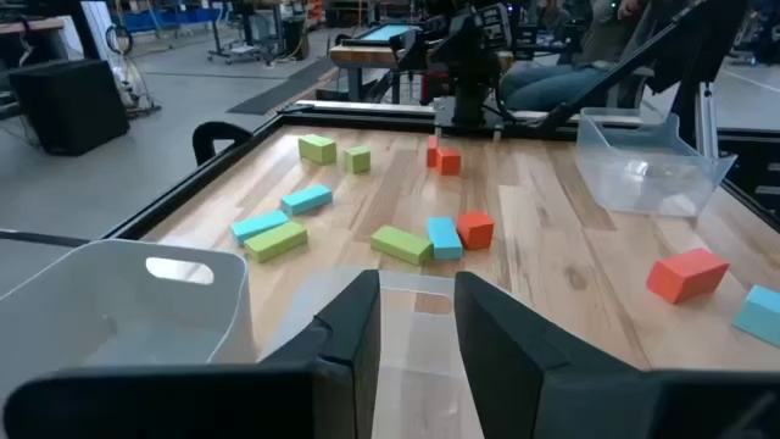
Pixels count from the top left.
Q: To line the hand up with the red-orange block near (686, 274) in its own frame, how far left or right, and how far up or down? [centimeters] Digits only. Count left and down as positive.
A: -25.1, 10.7
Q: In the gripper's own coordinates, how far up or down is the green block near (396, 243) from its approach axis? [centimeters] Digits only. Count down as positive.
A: 10.6
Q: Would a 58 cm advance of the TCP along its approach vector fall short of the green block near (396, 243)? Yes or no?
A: no
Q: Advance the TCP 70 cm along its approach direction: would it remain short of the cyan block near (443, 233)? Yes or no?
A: no
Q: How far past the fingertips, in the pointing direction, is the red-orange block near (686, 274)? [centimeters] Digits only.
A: 21.6
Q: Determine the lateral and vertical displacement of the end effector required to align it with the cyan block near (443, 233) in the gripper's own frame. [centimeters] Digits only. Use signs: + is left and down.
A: -4.3, 10.2
